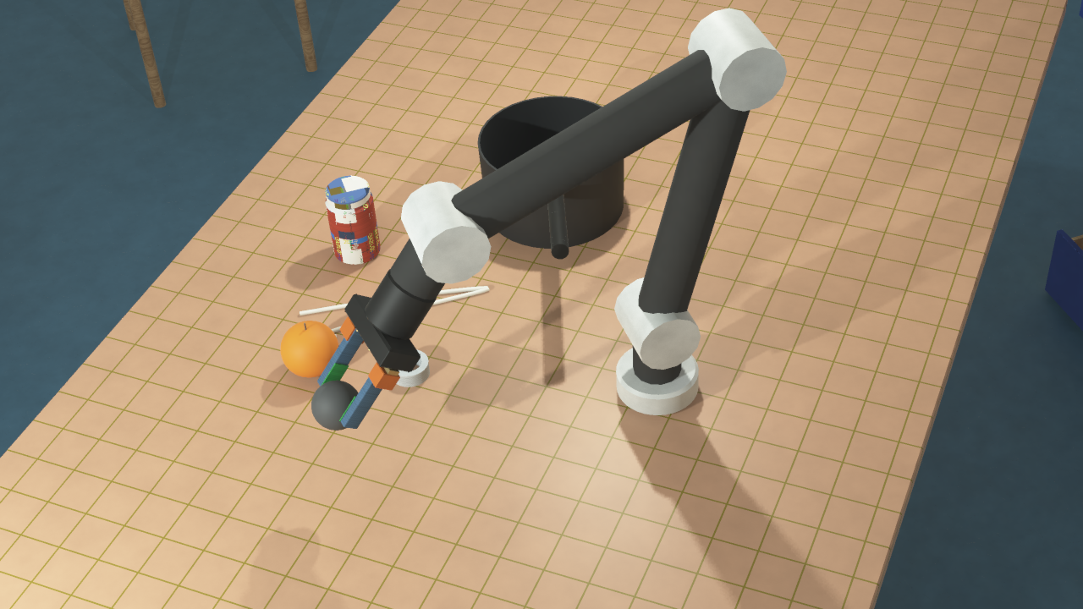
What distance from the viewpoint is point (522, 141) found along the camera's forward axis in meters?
2.314

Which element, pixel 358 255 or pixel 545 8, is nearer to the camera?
pixel 358 255

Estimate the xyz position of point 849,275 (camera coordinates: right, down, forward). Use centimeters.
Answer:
(40.6, -3.8, 213.8)

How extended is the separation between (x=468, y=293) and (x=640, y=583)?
528 millimetres

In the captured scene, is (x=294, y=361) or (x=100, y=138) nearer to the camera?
(x=294, y=361)

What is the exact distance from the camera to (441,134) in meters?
2.421

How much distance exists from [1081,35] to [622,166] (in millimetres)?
2192

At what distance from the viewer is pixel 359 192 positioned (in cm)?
214.3

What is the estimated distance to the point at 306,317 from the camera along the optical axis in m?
2.131

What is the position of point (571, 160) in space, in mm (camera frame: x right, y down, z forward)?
(32, -152, 1707)

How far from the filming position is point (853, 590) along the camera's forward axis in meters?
1.755

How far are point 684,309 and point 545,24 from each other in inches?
34.95

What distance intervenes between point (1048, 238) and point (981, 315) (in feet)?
0.969

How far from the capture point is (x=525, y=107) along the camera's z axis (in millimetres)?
2281

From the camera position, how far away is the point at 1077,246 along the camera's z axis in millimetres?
3137

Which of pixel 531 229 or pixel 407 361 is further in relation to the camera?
pixel 531 229

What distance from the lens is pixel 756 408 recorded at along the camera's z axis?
196.6cm
